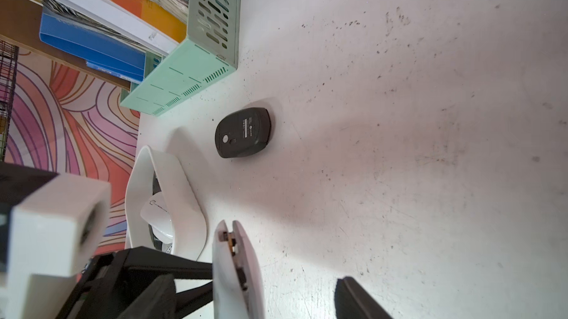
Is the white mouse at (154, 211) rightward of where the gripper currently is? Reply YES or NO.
NO

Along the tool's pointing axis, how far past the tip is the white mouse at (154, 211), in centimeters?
22.1 centimeters

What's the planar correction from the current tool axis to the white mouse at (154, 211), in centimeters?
left: 17.5 centimeters, then down: 12.9 centimeters

